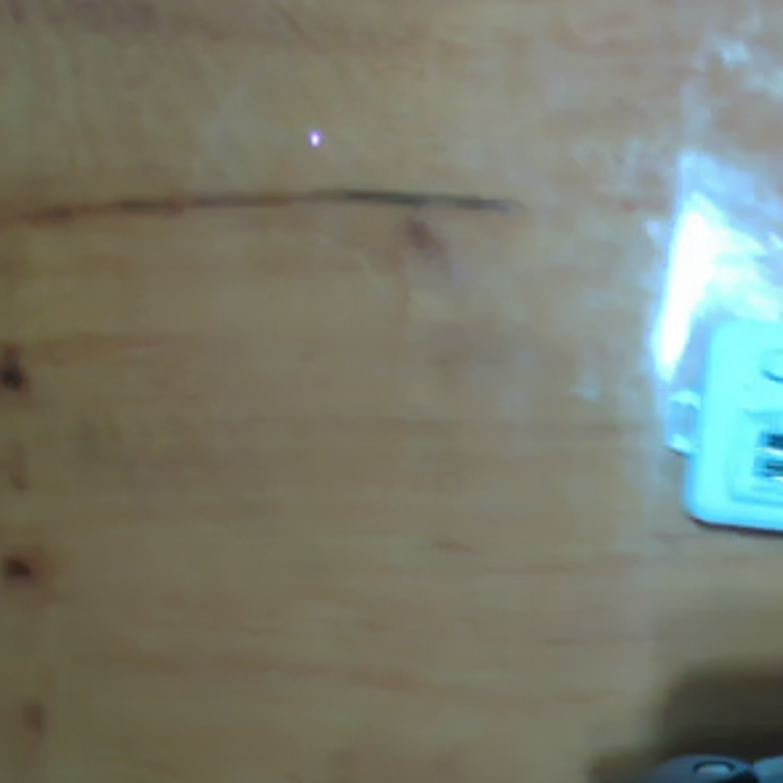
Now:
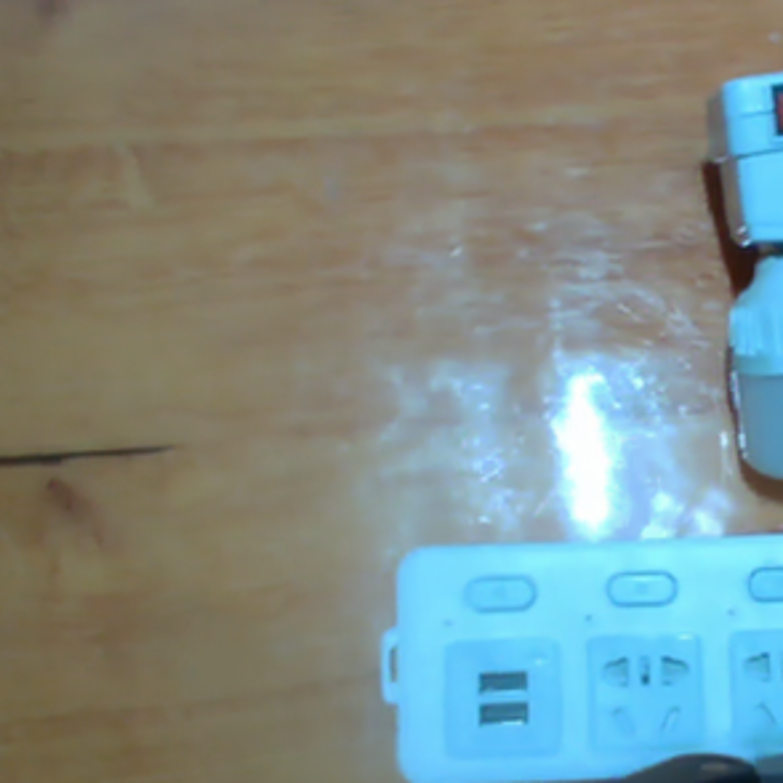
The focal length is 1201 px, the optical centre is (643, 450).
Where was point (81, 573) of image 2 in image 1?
[427, 302]
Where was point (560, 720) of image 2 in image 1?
out of view
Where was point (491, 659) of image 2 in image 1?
[777, 423]
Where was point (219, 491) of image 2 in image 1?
[549, 247]
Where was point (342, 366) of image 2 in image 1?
[668, 148]
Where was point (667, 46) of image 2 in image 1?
out of view
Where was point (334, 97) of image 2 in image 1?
out of view
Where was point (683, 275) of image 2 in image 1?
out of view
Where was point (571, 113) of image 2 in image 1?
out of view
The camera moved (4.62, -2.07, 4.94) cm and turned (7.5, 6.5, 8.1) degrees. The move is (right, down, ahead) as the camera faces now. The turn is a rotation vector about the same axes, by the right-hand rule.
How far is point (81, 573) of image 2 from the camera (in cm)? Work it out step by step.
Match in image 1: (427, 302)
Lens distortion: small
With the camera's turn undone = (427, 302) rotated by (-7.5, -6.5, -8.1) degrees = (277, 500)
Shift in x = 277 - 81 = 196 px
Pixels from centre = 277 - 643 = -366 px
Depth = (focal length · move right - pixels from centre · move ahead) / shift = (1201 · 4.62 - (-366) · 4.94) / 196 = (5548.62 - (-1808.04)) / 196 = 7356.66 / 196 = 37.5 cm
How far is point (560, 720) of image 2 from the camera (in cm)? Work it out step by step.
Match in image 1: out of view, so can't triangulate
Estimated depth ≈ 35.2 cm
